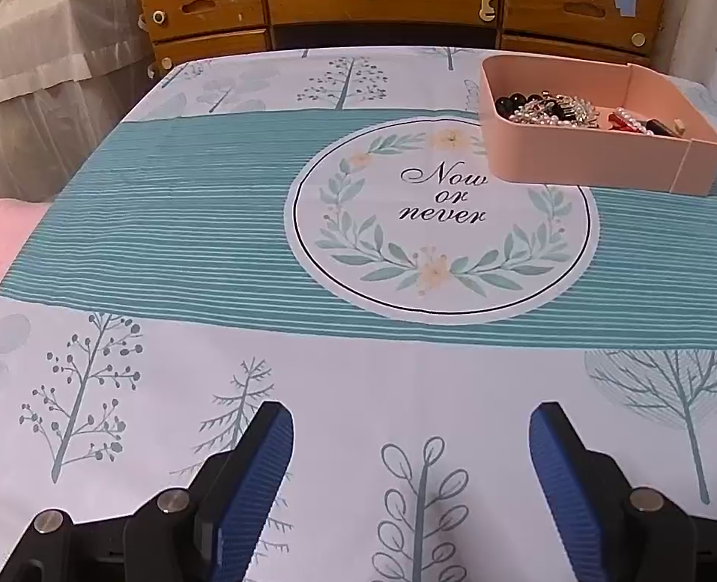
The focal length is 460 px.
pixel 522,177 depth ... 290 mm
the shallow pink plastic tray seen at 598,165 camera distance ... 273 mm
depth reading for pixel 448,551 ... 158 mm
